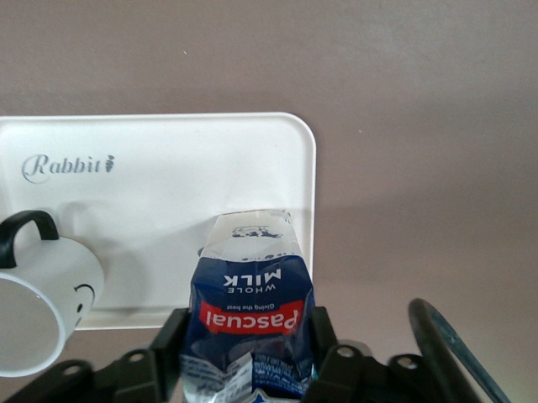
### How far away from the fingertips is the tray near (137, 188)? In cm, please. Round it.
20 cm

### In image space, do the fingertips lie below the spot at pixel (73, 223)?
yes

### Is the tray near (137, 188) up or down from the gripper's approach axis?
up

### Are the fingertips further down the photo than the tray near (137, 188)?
yes

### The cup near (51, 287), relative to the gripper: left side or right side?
left

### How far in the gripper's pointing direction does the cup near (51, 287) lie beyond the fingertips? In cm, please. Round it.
9 cm

